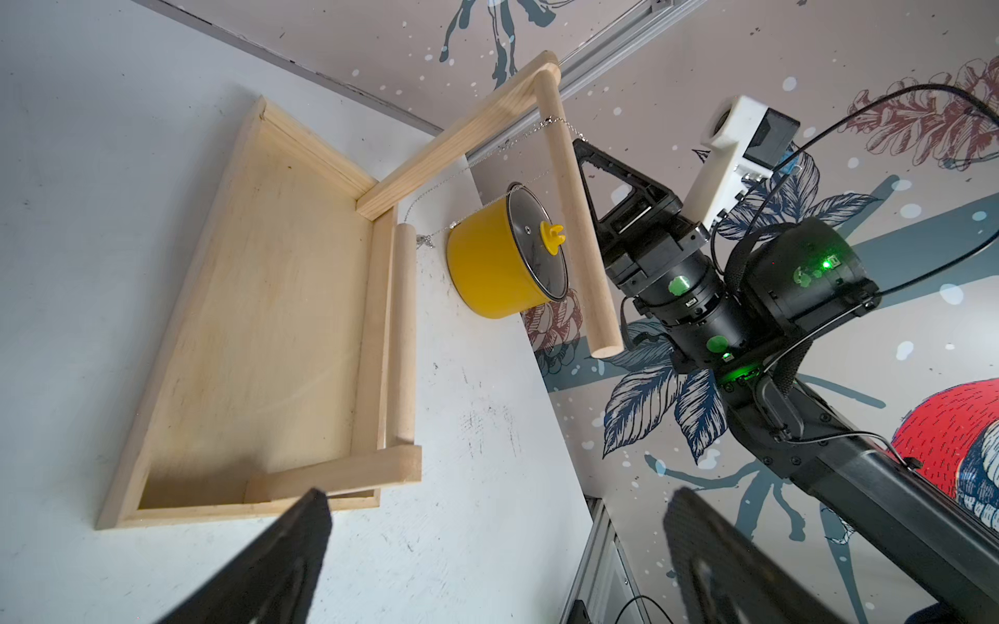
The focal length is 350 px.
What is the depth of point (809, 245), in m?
0.242
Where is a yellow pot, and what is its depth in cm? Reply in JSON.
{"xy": [486, 271], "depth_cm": 47.4}
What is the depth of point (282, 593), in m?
0.077
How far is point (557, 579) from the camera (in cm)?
50.0
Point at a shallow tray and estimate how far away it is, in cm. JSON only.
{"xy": [271, 324], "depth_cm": 28.3}
